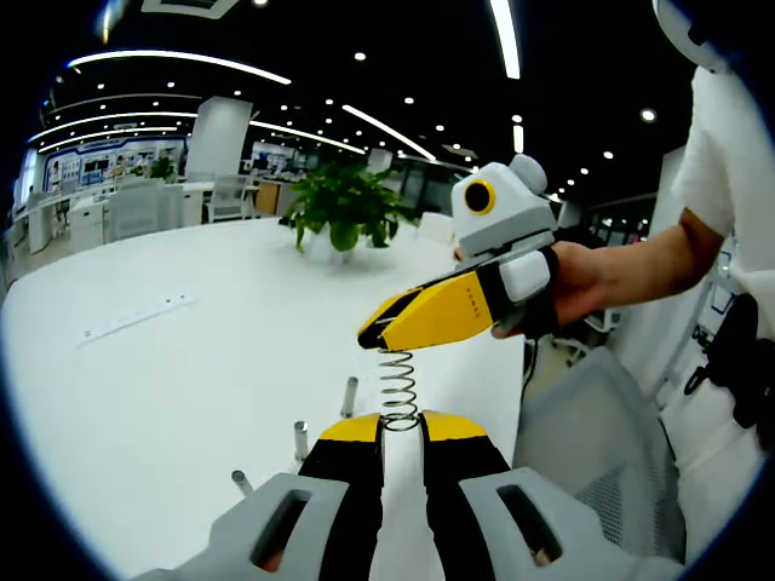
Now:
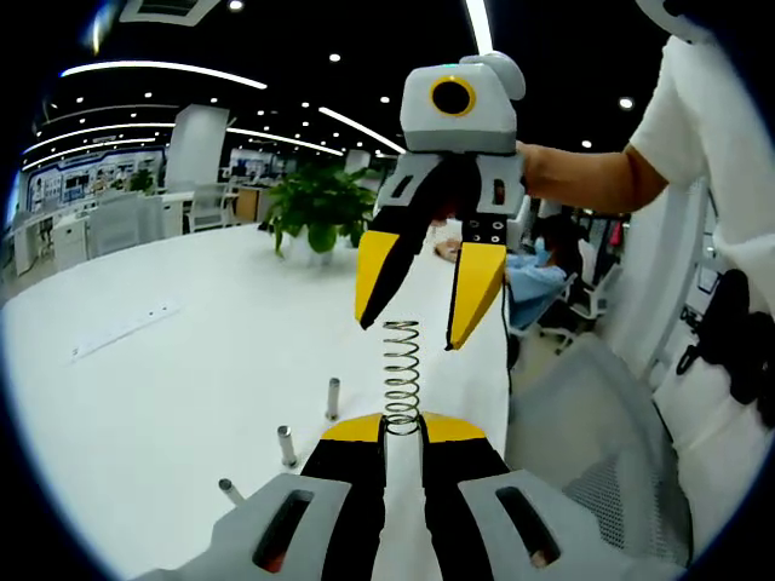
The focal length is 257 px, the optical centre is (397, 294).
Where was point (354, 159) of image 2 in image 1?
[376, 158]
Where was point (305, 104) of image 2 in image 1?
[329, 101]
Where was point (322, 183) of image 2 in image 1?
[346, 182]
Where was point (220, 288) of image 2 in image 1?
[240, 280]
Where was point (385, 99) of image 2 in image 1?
[409, 100]
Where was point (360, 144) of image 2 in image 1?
[382, 144]
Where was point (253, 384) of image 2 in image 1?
[270, 377]
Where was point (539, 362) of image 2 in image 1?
[550, 372]
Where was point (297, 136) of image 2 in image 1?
[320, 132]
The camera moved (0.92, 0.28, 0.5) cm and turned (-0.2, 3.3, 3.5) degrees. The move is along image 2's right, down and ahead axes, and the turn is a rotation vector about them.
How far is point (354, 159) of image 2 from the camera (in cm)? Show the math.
In image 1: (376, 158)
Lens distortion: too large to triangulate
Depth by eye: about 547.0 cm
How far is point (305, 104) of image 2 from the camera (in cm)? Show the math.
In image 1: (329, 101)
Lens distortion: too large to triangulate
Depth by eye: about 395.4 cm
